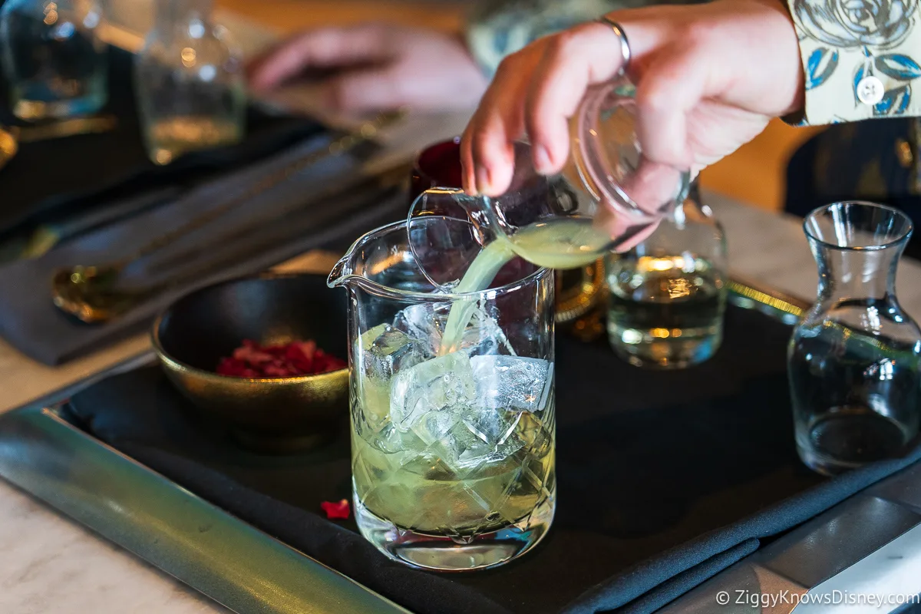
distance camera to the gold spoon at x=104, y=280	100.7 cm.
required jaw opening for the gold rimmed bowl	10.2 cm.
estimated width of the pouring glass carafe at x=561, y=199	5.6 cm.
